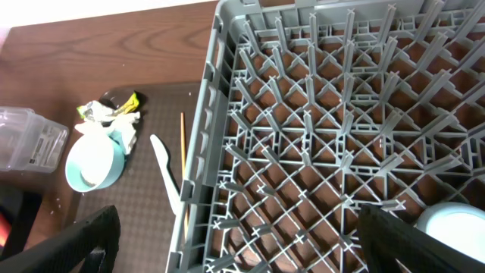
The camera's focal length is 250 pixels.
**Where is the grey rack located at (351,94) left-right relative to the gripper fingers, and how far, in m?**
Looks like 0.163 metres right.

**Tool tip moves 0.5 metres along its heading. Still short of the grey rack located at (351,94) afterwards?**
No.

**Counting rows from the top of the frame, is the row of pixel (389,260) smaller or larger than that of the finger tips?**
The row number is larger for pixel (389,260).

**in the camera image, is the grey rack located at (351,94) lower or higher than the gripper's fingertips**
In the camera image, the grey rack located at (351,94) appears higher than the gripper's fingertips.

